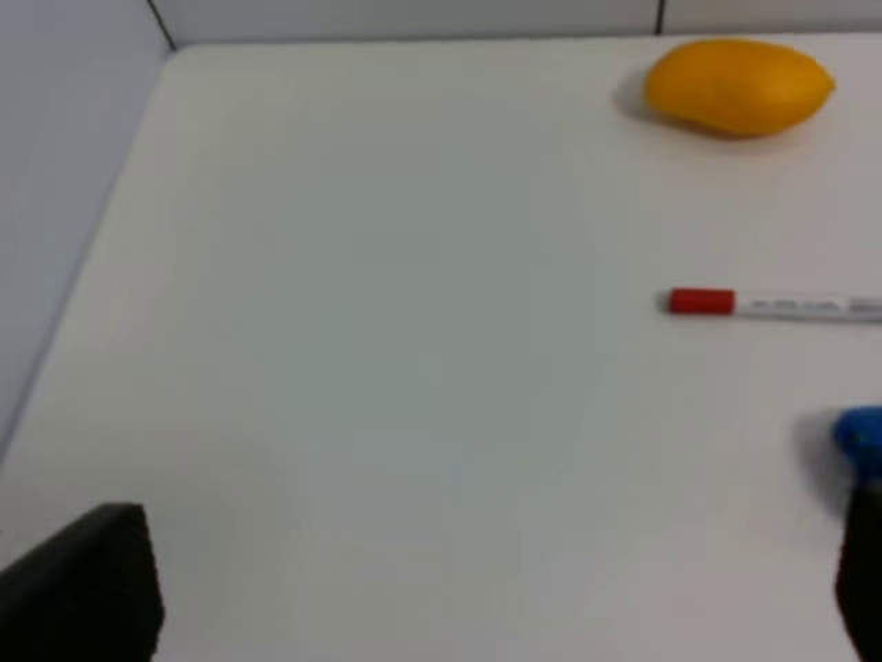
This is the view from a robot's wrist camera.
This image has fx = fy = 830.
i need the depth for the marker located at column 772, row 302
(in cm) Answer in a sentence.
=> The marker located at column 772, row 302 has a depth from the camera of 51.1 cm.
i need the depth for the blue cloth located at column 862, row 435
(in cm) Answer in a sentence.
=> The blue cloth located at column 862, row 435 has a depth from the camera of 44.8 cm.
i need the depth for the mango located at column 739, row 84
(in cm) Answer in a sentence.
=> The mango located at column 739, row 84 has a depth from the camera of 54.7 cm.
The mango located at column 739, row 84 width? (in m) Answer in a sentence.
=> The span of the mango located at column 739, row 84 from edge to edge is 0.067 m.
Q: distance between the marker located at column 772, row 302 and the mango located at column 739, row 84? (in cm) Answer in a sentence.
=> The distance from the marker located at column 772, row 302 to the mango located at column 739, row 84 is 14.7 cm.
